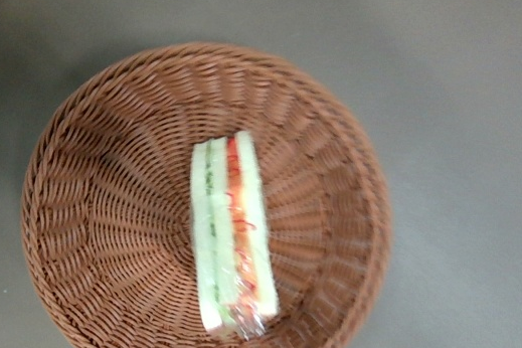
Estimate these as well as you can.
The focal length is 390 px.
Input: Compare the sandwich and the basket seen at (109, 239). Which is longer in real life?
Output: basket
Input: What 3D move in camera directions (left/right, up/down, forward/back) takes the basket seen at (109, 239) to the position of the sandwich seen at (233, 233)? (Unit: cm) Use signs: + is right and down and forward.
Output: (11.0, -0.6, -9.4)
